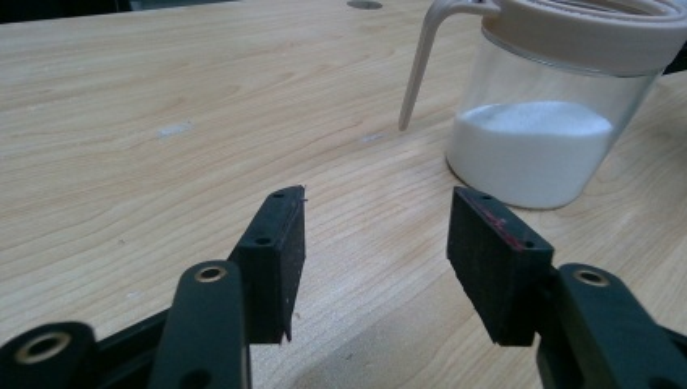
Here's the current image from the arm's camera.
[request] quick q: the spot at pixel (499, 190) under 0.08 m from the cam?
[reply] No
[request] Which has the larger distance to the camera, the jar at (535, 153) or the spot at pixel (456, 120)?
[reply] The spot at pixel (456, 120)
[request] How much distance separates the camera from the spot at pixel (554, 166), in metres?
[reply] 0.167 m
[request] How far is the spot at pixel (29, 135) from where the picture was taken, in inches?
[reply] 8.2 in
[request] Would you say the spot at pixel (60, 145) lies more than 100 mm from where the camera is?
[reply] Yes
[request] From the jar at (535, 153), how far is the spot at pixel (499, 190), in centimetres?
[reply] 2.8 cm
